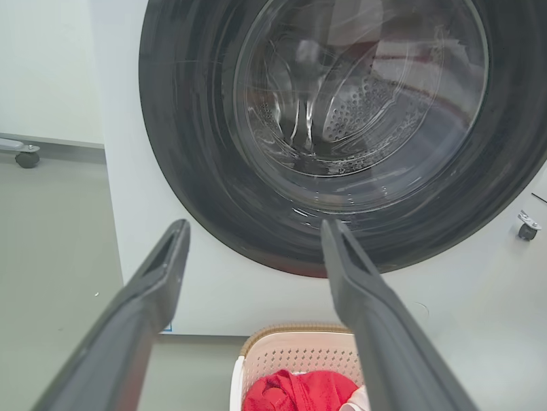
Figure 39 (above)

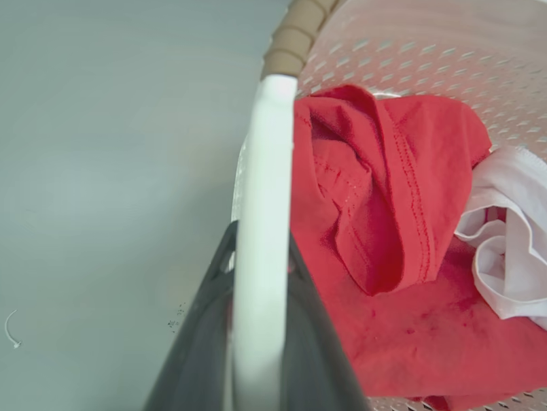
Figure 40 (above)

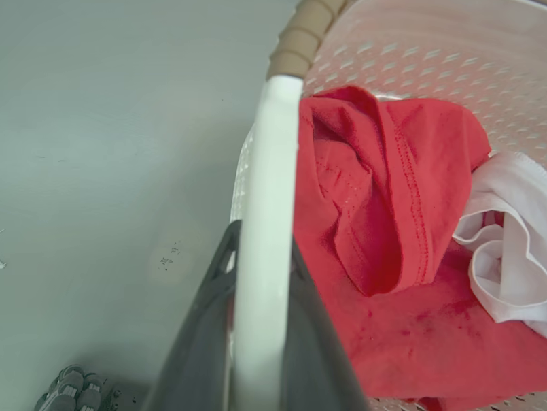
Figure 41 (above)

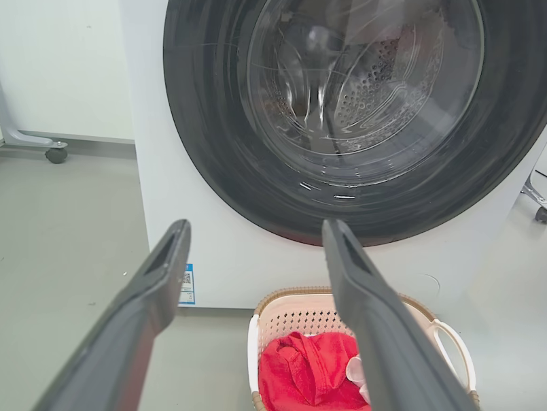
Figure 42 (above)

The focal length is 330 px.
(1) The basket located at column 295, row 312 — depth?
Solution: 0.555 meters.
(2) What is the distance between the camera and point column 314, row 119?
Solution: 0.519 meters.
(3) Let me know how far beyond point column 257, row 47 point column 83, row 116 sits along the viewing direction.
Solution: 0.806 meters.
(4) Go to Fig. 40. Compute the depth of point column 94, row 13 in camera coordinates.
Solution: 0.375 meters.
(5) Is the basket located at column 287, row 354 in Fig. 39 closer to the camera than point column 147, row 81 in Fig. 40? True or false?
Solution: False.
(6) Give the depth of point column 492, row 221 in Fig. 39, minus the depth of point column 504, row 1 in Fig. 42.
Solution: 0.120 meters.
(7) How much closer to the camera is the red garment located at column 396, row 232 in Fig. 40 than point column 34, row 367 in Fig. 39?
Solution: 0.350 meters.
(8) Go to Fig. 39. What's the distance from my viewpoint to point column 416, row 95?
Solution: 0.449 meters.
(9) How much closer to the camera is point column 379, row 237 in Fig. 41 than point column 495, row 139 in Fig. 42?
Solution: 0.295 meters.
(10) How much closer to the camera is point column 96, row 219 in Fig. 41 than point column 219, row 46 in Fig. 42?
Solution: 0.054 meters.
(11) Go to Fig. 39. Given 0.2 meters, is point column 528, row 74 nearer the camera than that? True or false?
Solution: False.
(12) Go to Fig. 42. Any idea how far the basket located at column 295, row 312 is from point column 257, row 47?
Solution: 0.406 meters.
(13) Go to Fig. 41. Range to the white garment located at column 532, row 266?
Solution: 0.190 meters.
